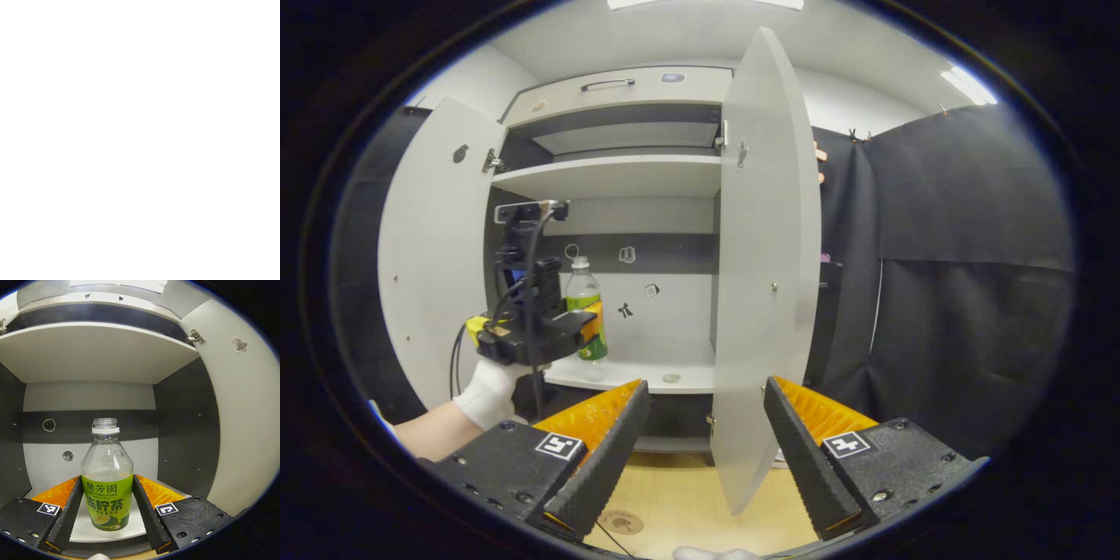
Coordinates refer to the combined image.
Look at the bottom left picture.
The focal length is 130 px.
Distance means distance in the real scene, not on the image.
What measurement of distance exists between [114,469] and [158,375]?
15.04 inches

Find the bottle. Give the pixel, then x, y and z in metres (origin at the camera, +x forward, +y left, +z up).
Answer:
(107, 492), at (0.100, 0.027, -0.081)

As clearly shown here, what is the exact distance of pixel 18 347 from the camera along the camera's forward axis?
11.7 centimetres

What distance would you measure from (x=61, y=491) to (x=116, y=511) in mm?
67

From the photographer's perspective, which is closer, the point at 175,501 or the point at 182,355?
the point at 175,501

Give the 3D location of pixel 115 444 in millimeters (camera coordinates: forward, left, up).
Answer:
(125, 25, -29)

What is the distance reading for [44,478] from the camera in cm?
25.7

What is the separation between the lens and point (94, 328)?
0.517 ft

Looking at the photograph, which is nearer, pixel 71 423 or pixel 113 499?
pixel 113 499

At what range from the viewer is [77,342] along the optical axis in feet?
0.60

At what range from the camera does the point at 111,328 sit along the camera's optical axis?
0.17 meters

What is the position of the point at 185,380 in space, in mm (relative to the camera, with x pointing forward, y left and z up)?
(341, -141, 130)

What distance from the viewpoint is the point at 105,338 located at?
0.20 metres

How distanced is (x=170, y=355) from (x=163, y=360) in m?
0.03

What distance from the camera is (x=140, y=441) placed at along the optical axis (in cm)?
41.9

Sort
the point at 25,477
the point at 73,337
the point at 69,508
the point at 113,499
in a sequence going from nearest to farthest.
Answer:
the point at 69,508 → the point at 113,499 → the point at 73,337 → the point at 25,477

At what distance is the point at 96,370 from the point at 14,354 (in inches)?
9.53

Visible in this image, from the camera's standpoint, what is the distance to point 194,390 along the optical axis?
313 mm
